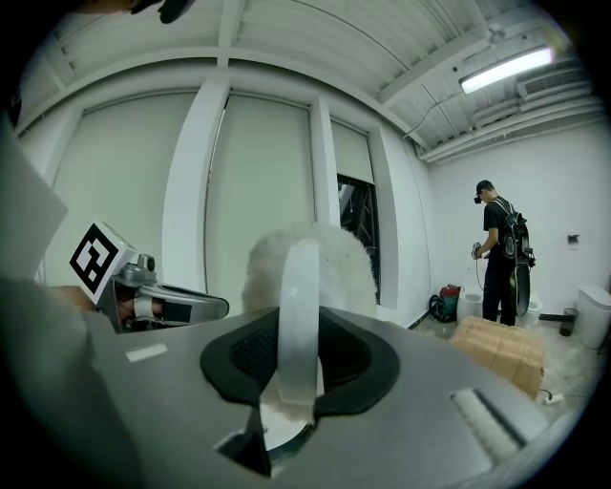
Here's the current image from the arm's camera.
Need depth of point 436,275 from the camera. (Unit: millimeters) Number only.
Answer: 1833
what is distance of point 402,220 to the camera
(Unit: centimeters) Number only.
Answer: 140.4
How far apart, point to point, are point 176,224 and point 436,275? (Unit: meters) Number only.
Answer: 3.168
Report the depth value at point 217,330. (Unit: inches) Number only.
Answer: 2.5
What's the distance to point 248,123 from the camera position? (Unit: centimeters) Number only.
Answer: 98.3
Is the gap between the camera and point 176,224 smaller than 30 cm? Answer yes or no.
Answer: No.
